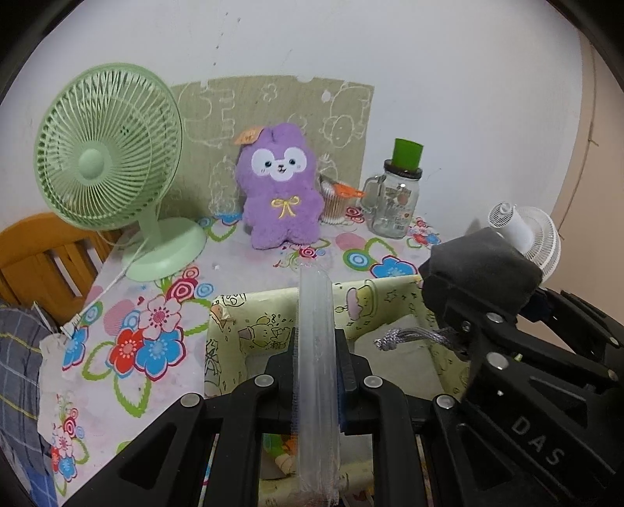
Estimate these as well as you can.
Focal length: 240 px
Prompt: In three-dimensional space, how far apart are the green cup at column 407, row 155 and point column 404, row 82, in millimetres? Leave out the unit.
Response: 201

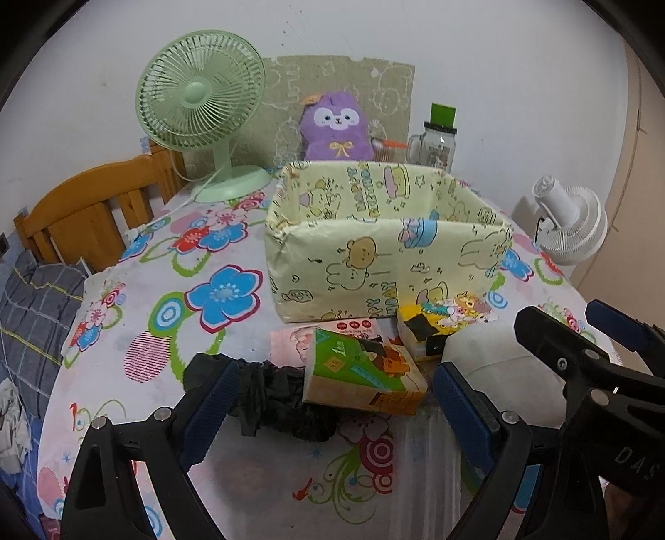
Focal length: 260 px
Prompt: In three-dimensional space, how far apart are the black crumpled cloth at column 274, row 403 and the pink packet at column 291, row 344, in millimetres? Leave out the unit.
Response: 60

